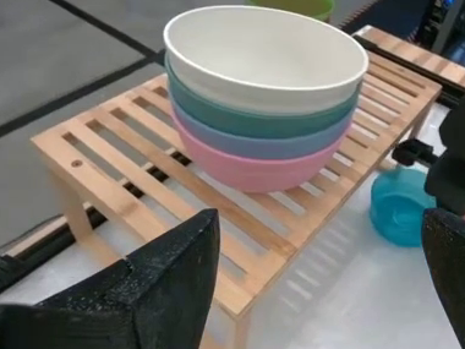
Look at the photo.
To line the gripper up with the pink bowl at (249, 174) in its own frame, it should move 1.5 in to the left and 2.2 in down.
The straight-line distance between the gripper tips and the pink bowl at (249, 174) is 7.3 in.
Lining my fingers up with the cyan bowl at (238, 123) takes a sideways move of 1.7 in to the left.
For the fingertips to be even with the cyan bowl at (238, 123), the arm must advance 6.0 in.
